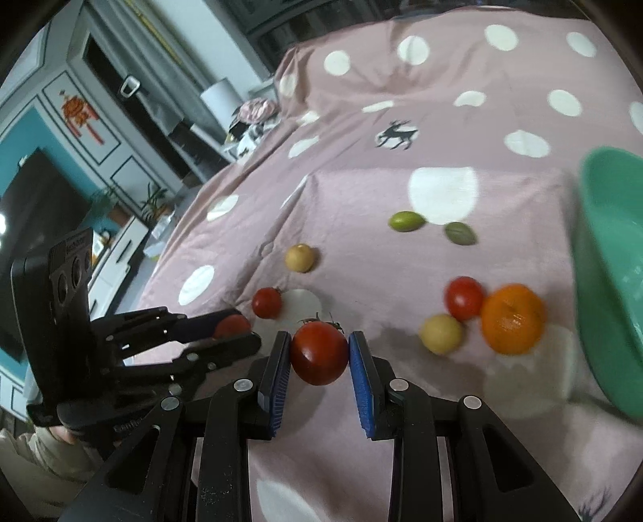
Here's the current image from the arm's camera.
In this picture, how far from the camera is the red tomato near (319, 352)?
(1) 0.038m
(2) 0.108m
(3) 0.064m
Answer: 2
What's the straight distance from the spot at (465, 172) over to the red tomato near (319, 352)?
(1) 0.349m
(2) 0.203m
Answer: 2
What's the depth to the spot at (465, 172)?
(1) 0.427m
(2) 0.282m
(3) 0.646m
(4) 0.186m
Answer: 4
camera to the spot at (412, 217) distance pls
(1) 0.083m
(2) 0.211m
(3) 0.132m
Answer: 2
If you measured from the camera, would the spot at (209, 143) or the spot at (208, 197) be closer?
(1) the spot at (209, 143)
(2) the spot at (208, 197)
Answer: 2
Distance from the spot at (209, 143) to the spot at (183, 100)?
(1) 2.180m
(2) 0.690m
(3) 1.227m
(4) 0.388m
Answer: 4
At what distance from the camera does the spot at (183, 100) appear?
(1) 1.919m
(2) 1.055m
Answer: 2
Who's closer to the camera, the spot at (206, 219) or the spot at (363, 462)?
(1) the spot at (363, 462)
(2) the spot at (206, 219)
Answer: 1
